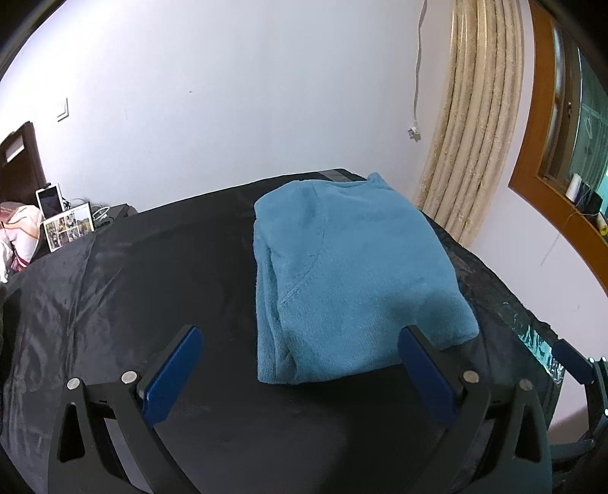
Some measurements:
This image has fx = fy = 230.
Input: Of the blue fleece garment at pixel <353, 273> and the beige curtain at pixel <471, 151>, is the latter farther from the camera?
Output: Yes.
